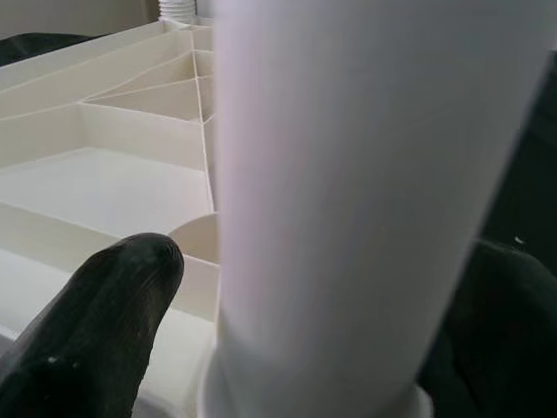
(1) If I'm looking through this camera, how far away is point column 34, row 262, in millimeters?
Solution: 158mm.
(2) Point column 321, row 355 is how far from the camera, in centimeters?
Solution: 6.3cm.
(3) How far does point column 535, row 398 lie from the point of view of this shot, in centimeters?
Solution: 6.4cm.
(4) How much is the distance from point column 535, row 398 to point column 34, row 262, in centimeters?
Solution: 16.6cm.
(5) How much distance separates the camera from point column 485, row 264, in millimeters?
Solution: 75mm.
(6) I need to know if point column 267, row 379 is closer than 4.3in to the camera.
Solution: Yes.
